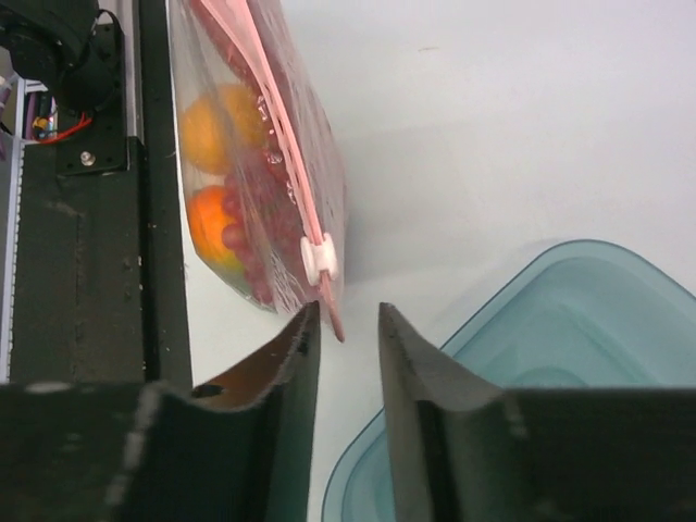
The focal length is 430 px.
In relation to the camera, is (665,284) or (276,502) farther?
(665,284)

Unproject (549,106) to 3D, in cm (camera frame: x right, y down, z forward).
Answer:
(24.0, -19.2, 51.4)

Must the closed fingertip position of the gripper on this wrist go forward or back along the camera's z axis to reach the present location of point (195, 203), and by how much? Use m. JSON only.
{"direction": "forward", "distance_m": 0.169}

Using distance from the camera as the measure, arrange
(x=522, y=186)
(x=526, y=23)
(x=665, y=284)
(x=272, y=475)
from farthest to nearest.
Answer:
(x=526, y=23), (x=522, y=186), (x=665, y=284), (x=272, y=475)

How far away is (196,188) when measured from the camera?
1.049ft

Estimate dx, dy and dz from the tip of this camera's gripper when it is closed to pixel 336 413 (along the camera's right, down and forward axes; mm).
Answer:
(-14, 122, 244)

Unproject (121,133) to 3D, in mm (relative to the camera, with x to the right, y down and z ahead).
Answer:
(-254, -143, 461)

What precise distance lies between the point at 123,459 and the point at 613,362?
0.482m

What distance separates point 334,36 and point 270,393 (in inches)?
21.66

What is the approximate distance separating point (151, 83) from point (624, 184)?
56.9 cm

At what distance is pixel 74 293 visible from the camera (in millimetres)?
410

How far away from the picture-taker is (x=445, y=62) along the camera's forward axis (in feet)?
1.724

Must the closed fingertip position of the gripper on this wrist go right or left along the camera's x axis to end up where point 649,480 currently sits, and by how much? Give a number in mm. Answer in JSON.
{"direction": "right", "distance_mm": 22}

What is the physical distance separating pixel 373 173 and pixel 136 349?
0.300 m

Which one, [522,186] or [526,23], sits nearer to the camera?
[522,186]

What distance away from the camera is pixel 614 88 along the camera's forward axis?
528 mm

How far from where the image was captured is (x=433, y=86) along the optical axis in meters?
0.513

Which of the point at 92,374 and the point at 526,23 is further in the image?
the point at 526,23

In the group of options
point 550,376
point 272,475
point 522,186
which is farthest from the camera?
point 522,186

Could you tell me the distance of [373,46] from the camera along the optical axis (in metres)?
0.528

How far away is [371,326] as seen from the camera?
0.420m

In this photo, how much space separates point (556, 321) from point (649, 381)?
100 mm

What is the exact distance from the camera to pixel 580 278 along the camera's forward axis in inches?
15.81

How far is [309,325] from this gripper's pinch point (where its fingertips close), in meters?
0.032

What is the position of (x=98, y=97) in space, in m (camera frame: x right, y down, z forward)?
(-0.272, -0.178, 0.450)

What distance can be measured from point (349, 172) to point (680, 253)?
0.376 meters

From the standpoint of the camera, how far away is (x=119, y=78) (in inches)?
18.83
